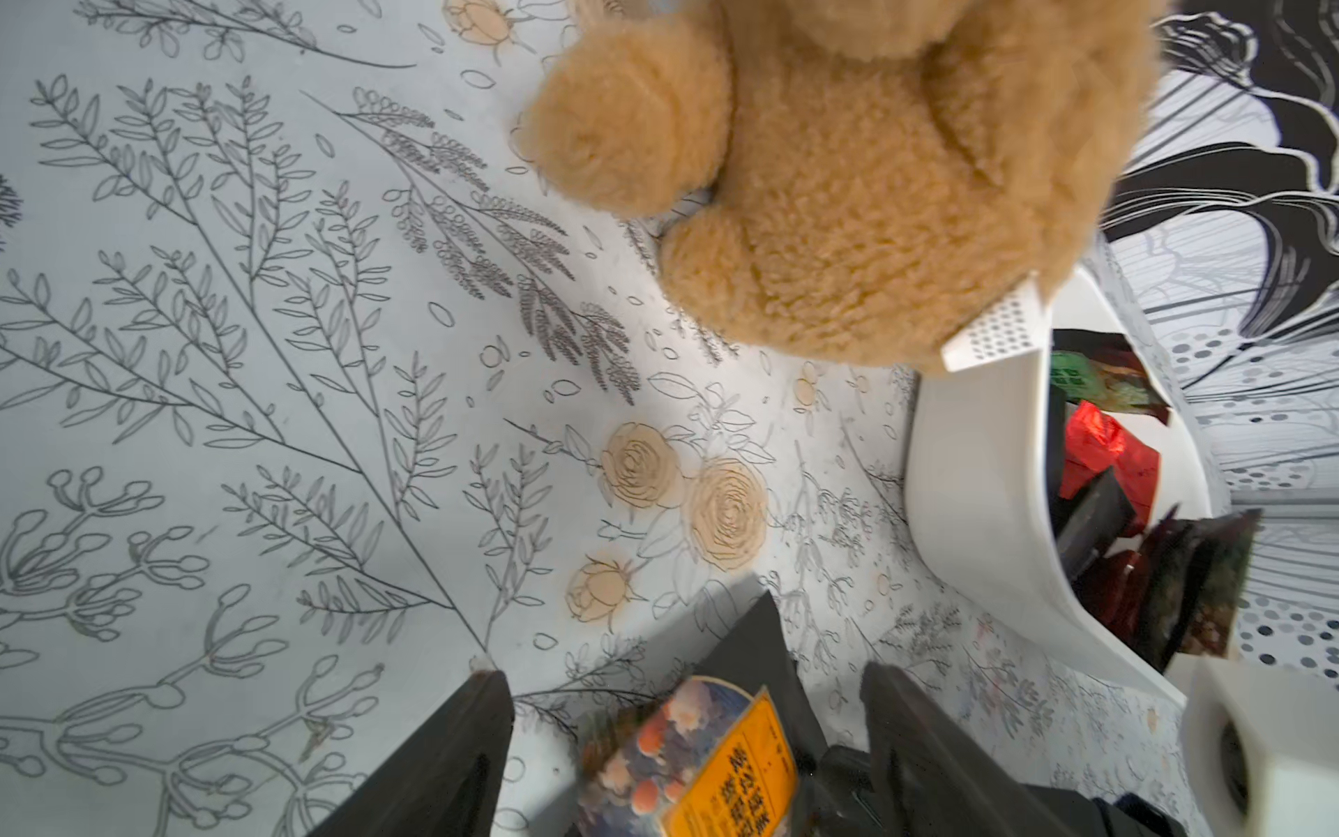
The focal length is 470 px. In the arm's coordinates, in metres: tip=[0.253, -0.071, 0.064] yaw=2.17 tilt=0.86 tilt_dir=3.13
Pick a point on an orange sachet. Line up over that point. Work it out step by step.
Orange sachet: pixel (716, 762)
Going straight down, the gripper lands at: (574, 636)
Gap right in the image: about 0.038 m
Gap up in the image: about -0.035 m
Image right, in the arm's axes = (cos(yaw), sin(yaw)) = (cos(2.17), sin(2.17)) = (-0.564, 0.826)
Image up, in the arm's axes = (-sin(yaw), cos(yaw)) = (-0.826, -0.564)
Move = gap right * image right + gap up * image up = 0.038 * (-0.564, 0.826) + (-0.035) * (-0.826, -0.564) = (0.007, 0.051) m
Goal = tip + move = (0.253, -0.071) + (0.007, 0.051) = (0.260, -0.020) m
Length of the move = sqrt(0.007^2 + 0.051^2) = 0.051 m
Lined up before the move (within 0.02 m)? 0.051 >= 0.02, so no
